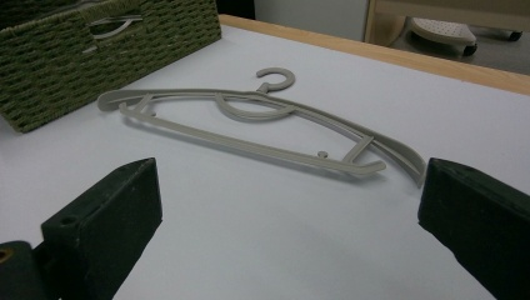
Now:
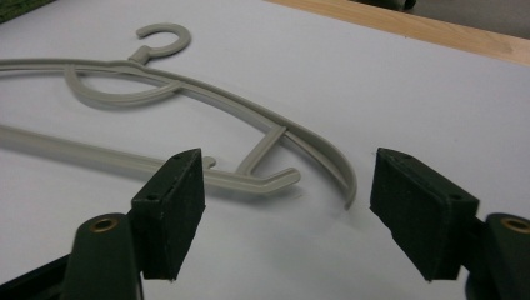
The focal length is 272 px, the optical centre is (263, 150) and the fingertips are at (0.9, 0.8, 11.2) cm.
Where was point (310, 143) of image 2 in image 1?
[391, 147]
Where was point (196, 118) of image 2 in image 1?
[307, 129]
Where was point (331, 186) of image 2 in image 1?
[406, 175]
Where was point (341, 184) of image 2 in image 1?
[415, 173]
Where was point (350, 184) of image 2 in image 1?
[422, 173]
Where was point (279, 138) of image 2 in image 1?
[368, 144]
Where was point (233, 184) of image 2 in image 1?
[341, 167]
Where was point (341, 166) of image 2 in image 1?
[414, 162]
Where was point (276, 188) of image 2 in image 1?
[370, 171]
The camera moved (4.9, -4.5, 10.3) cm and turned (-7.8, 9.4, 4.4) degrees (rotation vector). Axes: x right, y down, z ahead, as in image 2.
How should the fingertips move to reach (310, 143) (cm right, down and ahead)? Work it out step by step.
Match in image 1: (391, 147)
Lens distortion: small
Corrected for the turn = (391, 147) rotated by (7.8, -9.4, -4.4) degrees = (339, 103)
Disparity in y = 103 - 143 = -40 px
Pixels from centre = 103 - 150 = -47 px
Depth = (focal length * move down - pixels from centre * move ahead) / disparity = (272 * (-4.5) - (-47) * 10.3) / (-40) = (-1224 - (-484.1)) / (-40) = -739.9 / (-40) = 18.5 cm
Right of the camera = (x - centre x) * depth / focal length = (310 - 263) * 18.5 / 272 = 3.2 cm
Down from the camera = (y - centre y) * depth / focal length = (143 - 150) * 18.5 / 272 = -0.5 cm
From the fingertips = (right, down, depth) - fingertips = (3.2, -0.5, 18.5) - (0.9, 0.8, 11.2) = (2.3, -1.3, 7.3) cm
Between the fingers? no
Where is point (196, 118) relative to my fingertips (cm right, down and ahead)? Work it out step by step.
Match in image 1: (307, 129)
Lens distortion: small
Corrected for the turn = (307, 129) rotated by (7.8, -9.4, -4.4) degrees = (259, 90)
Disparity in x = 259 - 196 = 63 px
Pixels from centre = 259 - 263 = -4 px
Depth = (focal length * move right - pixels from centre * move ahead) / disparity = (272 * 4.9 - (-4) * 10.3) / 63 = (1332.8 - (-41.2)) / 63 = 1374 / 63 = 21.8 cm
Right of the camera = (x - centre x) * depth / focal length = (196 - 263) * 21.8 / 272 = -5.4 cm
Down from the camera = (y - centre y) * depth / focal length = (118 - 150) * 21.8 / 272 = -2.6 cm
From the fingertips = (right, down, depth) - fingertips = (-5.4, -2.6, 21.8) - (0.9, 0.8, 11.2) = (-6.3, -3.4, 10.6) cm
Between the fingers? no
